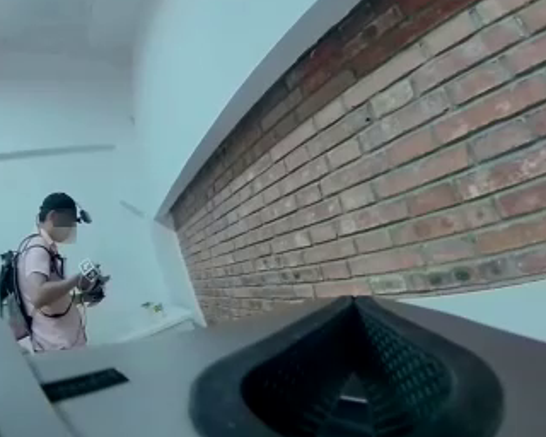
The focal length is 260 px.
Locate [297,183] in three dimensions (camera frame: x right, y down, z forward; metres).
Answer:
(0.072, -0.105, 0.785)

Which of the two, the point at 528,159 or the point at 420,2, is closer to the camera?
the point at 528,159

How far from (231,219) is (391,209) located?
0.83 meters

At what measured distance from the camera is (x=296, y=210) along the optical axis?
32.36 inches

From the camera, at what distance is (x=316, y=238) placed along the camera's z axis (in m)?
0.77

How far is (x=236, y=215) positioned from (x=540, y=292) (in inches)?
42.78

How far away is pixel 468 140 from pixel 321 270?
560 mm

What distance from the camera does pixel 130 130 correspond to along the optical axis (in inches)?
88.70

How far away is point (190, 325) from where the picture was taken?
143.2 centimetres

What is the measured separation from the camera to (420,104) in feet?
1.36

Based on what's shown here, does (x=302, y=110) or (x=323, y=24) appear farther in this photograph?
(x=302, y=110)

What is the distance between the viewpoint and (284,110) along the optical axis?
0.77 meters

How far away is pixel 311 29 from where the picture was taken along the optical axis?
499 millimetres

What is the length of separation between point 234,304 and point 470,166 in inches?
53.11

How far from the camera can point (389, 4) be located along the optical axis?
1.318ft

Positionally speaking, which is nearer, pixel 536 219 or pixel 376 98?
pixel 536 219

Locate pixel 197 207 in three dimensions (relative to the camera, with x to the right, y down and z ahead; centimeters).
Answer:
(-45.1, -6.0, 159.6)
